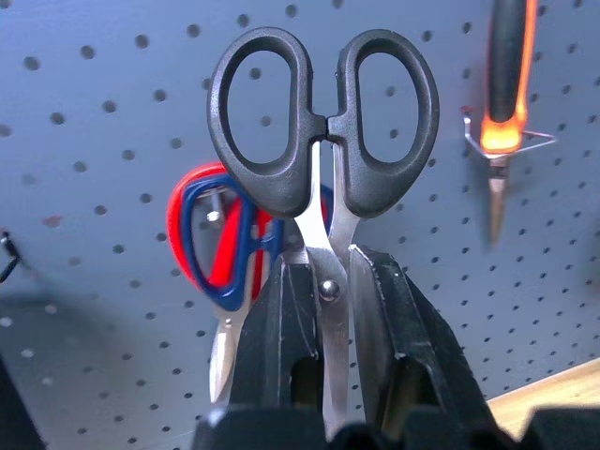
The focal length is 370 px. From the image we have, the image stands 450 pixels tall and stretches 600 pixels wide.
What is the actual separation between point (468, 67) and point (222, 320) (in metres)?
0.212

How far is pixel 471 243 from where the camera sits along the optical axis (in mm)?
266

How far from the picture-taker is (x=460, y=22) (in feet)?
0.663

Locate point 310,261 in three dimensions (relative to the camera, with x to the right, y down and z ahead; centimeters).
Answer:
(0.3, 0.9, 9.4)

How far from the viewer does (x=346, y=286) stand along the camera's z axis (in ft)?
0.328

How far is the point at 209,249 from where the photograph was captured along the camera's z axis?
0.224 meters

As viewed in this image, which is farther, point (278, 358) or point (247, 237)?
point (247, 237)

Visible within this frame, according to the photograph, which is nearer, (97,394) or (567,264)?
(97,394)

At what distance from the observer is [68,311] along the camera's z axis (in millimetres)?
224

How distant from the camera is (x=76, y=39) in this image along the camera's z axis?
0.554ft

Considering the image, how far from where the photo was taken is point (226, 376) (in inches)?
9.88

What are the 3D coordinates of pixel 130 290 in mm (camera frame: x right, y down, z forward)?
(-103, 38, 225)

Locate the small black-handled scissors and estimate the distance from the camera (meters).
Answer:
[352, 136], 0.101 meters

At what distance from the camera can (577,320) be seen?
1.089 feet

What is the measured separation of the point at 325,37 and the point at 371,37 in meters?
0.101

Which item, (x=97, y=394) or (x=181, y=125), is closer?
(x=181, y=125)

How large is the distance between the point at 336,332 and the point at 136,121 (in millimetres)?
152

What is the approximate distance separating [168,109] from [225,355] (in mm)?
155
